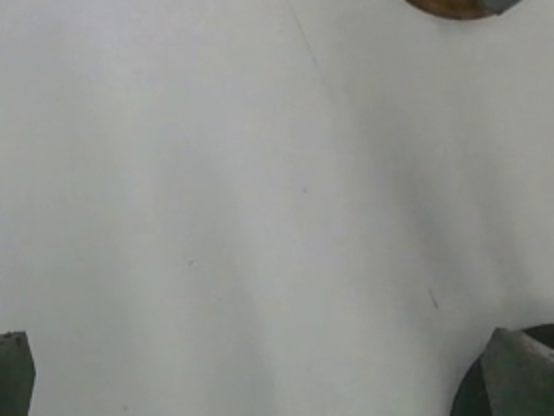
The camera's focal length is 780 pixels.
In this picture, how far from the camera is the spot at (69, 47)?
Maybe 383 mm.
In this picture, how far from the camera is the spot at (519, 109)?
Maybe 415 mm.
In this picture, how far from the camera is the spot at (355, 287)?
Maybe 370 mm.
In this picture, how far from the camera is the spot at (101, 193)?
Maybe 364 mm.
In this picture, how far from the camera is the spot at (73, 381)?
Maybe 336 mm.
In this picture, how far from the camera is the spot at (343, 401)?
Maybe 353 mm.
